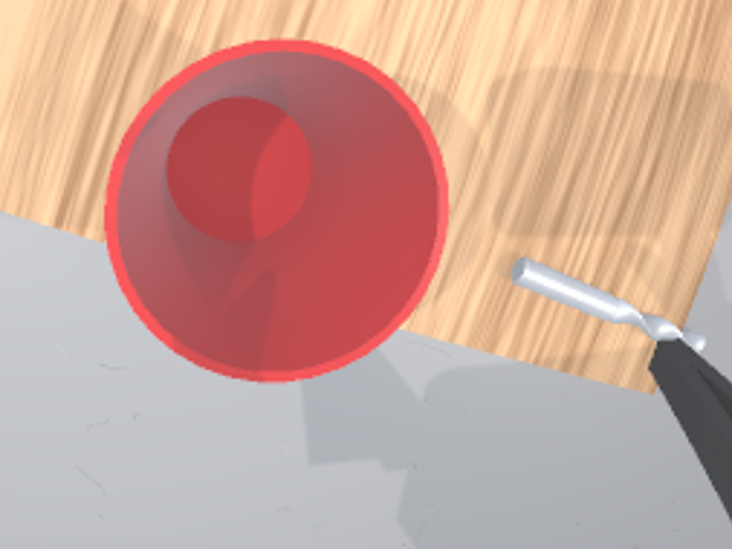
[request] Say the depth of the cup at (276, 209). Measure in millimetres.
[reply] 270
[request] Say the depth of pixel (206, 515). Measure in millimetres.
[reply] 303
[request] Say the depth of pixel (212, 24). Measure in millimetres.
[reply] 248
[request] Say the depth of pixel (585, 44). Measure in millimetres.
[reply] 293
[request] Say the depth of pixel (313, 333). Measure in millimetres.
[reply] 201
